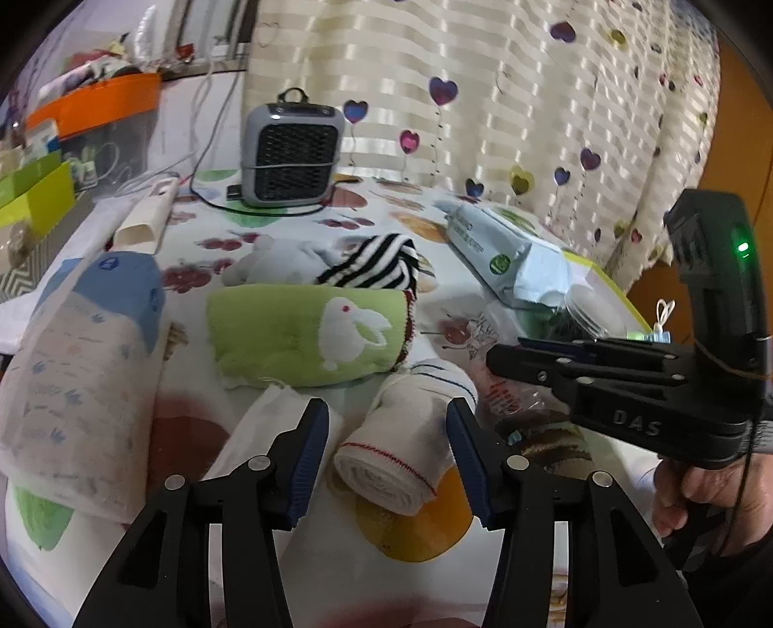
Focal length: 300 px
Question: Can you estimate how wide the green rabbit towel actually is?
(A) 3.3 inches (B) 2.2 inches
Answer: B

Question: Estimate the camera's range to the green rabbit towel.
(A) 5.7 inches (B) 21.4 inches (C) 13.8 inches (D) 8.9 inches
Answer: A

